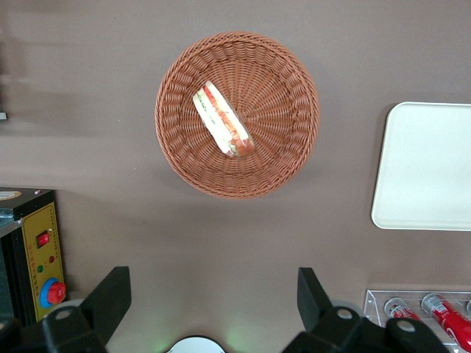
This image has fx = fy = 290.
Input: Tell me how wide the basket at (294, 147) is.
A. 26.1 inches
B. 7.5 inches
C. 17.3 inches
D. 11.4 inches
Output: D.
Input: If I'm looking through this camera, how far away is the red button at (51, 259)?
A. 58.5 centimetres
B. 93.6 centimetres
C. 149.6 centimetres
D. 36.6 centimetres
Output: A.
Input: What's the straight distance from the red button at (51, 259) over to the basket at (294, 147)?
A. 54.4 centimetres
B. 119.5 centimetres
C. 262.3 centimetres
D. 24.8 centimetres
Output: A.
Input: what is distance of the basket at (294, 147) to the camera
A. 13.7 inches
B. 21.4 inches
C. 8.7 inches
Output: B.
